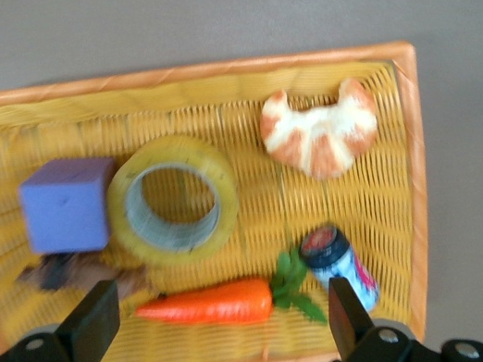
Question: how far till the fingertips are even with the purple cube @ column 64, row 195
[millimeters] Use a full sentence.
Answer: Along where the gripper points, the separation between its tips and the purple cube @ column 64, row 195 is 122mm.

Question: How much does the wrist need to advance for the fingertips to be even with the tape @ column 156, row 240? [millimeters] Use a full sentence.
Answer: Depth-wise, along the approach, the tape @ column 156, row 240 lies in front of the fingers by 159mm.

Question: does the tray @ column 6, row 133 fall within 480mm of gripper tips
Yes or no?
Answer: Yes

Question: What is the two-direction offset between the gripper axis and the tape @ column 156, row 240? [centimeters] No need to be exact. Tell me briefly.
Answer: Move the gripper 7cm to the left and 4cm down.

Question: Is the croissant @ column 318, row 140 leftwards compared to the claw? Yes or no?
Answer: No

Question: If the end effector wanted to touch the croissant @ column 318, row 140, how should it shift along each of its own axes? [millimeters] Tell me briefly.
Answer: Shift 70mm to the right, 55mm up and 139mm forward.

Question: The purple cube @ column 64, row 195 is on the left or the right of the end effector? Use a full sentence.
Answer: The purple cube @ column 64, row 195 lies to the gripper's left.

